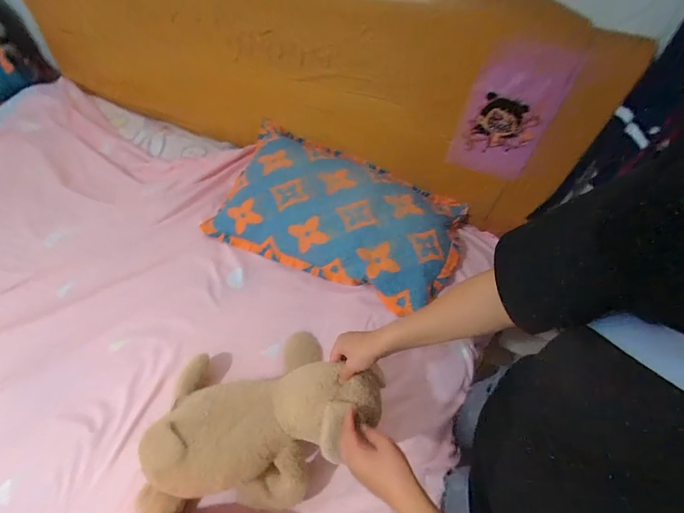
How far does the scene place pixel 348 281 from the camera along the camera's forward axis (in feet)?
2.961

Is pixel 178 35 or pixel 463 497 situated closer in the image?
pixel 463 497

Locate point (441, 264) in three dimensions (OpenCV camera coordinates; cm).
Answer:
(26.5, 2.3, 89.6)

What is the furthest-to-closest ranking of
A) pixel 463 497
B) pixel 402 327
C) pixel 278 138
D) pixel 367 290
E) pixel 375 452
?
pixel 278 138
pixel 367 290
pixel 463 497
pixel 402 327
pixel 375 452

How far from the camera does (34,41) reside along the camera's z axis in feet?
4.813

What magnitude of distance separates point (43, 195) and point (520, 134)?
4.711ft

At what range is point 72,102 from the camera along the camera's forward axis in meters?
1.306

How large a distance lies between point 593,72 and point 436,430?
892 mm

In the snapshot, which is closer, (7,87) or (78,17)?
(78,17)

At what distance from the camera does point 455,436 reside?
759mm

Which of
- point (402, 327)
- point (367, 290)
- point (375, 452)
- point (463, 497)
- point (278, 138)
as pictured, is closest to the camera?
point (375, 452)

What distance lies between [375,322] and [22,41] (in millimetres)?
1942

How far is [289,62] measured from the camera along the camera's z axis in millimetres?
974

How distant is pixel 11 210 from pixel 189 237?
0.621 meters

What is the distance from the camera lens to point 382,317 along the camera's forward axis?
2.911ft

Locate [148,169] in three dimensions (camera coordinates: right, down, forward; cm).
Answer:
(-65.9, -29.5, 113.2)

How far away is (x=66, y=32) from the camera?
4.021 ft

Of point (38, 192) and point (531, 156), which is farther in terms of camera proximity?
point (38, 192)

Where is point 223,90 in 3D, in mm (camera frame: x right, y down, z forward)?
(-433, -604, 1219)

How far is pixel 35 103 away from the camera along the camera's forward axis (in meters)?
1.220

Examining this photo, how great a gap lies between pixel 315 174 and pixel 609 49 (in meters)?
0.749

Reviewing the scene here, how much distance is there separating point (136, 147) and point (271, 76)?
565mm

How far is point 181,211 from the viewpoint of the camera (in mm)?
1037
